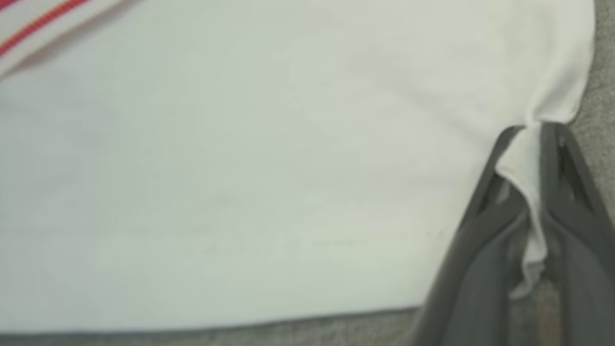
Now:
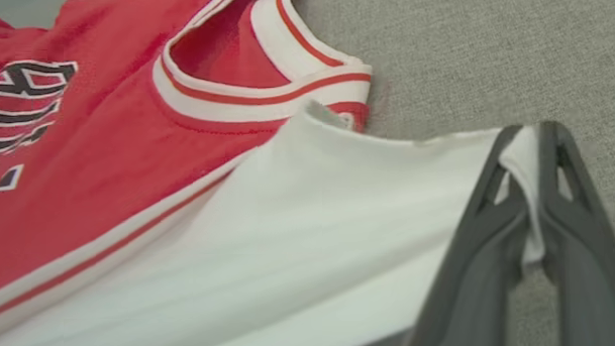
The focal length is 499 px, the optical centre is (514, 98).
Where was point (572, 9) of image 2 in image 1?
out of view
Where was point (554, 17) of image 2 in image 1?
out of view
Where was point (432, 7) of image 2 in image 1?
out of view
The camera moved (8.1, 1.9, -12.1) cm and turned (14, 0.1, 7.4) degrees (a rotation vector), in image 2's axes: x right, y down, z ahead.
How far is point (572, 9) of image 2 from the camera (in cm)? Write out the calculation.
Match in image 1: out of view, so can't triangulate
Estimated depth: about 23.5 cm
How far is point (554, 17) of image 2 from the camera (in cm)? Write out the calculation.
Match in image 1: out of view, so can't triangulate
Estimated depth: about 23.3 cm
